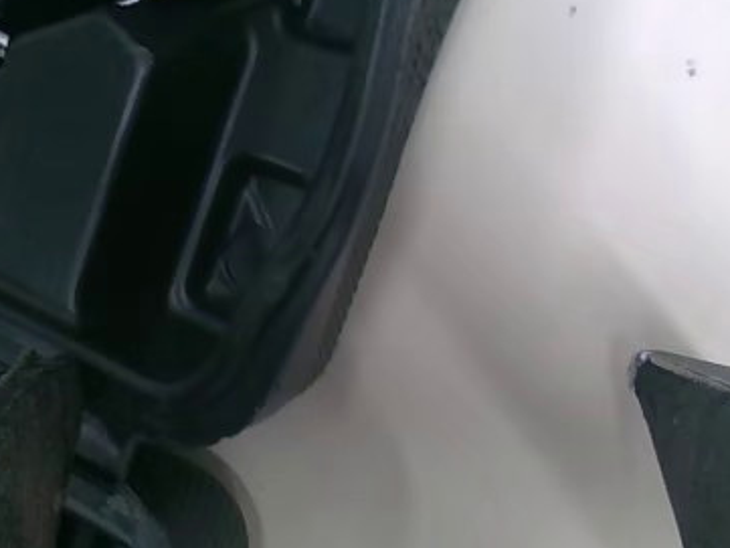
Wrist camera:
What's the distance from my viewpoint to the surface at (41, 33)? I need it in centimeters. About 10.6cm from the camera.
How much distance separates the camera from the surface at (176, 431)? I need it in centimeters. 9.5cm, roughly.
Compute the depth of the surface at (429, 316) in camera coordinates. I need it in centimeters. I'd estimate 11.2cm.
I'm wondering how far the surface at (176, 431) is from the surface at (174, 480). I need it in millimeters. Around 14mm.
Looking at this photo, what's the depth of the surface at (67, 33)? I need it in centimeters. That's 10.5cm.
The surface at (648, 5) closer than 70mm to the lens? nope
